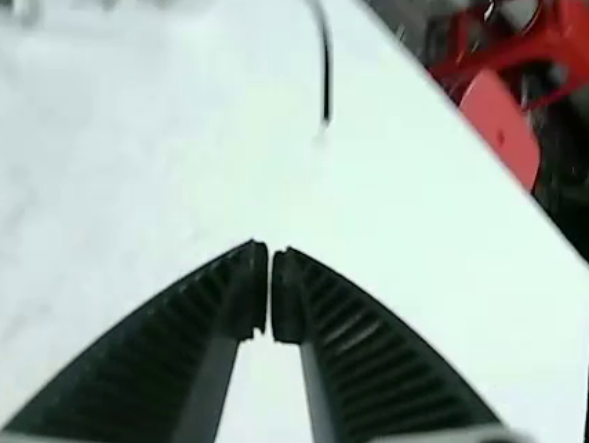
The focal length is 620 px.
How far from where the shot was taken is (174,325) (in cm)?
10.7

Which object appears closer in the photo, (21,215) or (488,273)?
(21,215)

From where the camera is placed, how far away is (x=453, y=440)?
0.265ft

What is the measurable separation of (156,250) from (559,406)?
0.389 m

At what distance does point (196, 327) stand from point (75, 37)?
0.234 meters

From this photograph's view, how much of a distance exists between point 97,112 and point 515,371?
0.370 meters

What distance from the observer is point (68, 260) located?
271mm

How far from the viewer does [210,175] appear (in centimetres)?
33.2

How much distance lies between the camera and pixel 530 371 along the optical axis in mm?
505

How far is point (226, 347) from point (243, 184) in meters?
0.237

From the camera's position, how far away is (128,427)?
0.283ft

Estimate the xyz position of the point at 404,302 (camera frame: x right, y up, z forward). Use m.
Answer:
(0.074, -0.054, 0.419)

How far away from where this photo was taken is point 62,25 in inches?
11.50

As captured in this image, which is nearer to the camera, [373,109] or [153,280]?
[153,280]

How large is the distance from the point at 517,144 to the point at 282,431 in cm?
107.0

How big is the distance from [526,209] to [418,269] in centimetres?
18.4

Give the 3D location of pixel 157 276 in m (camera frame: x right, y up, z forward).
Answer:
(-0.065, -0.026, 0.299)

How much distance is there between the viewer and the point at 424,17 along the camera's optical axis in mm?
1908

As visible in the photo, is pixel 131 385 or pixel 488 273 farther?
pixel 488 273

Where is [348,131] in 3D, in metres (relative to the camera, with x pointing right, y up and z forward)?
(0.037, 0.061, 0.418)

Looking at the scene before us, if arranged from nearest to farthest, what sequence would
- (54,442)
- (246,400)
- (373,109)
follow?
(54,442)
(246,400)
(373,109)

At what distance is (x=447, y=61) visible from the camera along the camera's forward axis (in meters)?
1.861

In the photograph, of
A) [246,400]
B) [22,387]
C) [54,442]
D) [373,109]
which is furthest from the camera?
[373,109]
